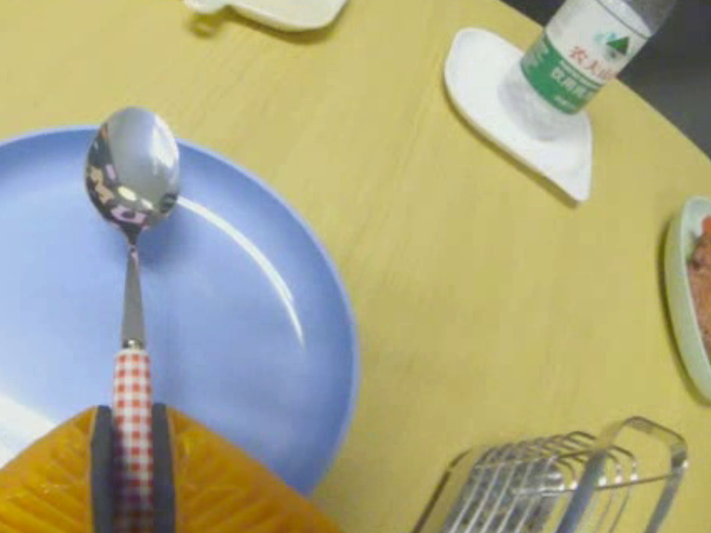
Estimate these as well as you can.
| nearer the camera, point (142, 200) or the white coaster at (515, 115) | point (142, 200) |
| point (150, 322) distance from lens | 214 mm |
| closest between point (77, 387) and point (335, 508) | point (77, 387) |
